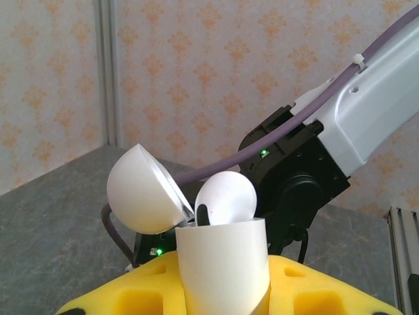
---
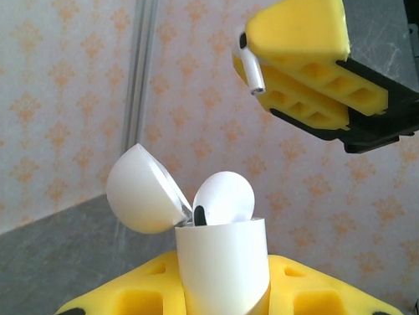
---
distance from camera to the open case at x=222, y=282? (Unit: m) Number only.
0.066

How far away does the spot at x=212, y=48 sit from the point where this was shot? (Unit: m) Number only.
0.729

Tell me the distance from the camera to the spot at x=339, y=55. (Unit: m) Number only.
0.112

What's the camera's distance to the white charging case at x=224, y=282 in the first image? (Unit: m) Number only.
0.066

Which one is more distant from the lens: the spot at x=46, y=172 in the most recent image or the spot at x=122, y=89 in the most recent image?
spot at x=122, y=89 in the most recent image

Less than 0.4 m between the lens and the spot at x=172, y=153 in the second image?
No.

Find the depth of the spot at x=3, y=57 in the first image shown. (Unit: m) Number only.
0.617

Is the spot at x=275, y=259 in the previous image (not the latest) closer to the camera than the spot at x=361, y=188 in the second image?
Yes.

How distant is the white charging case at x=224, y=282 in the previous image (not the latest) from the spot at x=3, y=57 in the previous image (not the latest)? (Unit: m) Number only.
0.703

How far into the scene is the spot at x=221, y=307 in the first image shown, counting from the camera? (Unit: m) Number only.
0.066

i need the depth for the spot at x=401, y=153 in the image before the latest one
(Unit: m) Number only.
0.647

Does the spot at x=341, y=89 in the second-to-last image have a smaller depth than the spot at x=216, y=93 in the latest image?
Yes.

